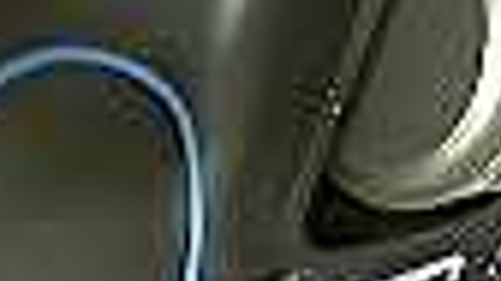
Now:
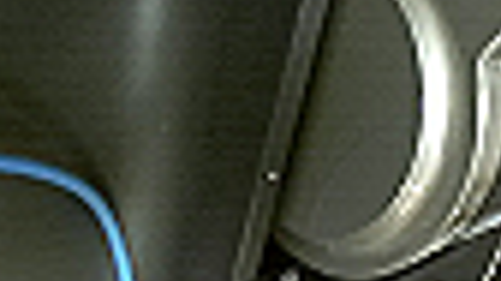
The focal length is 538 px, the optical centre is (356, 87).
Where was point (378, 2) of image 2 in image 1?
out of view
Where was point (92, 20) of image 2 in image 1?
out of view
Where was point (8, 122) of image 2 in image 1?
[118, 31]
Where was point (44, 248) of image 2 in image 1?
[134, 148]
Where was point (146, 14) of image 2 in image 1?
out of view
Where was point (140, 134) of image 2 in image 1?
[222, 58]
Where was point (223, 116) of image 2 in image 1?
[297, 50]
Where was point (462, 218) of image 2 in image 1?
out of view
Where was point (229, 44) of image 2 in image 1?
out of view
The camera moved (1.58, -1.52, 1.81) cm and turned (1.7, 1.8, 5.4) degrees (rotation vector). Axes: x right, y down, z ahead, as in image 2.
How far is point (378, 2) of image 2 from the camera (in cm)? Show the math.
Same point in image 1: out of view, so can't triangulate
Depth ~ 16.5 cm
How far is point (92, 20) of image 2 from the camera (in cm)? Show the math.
Same point in image 1: out of view, so can't triangulate
Depth ~ 15.9 cm
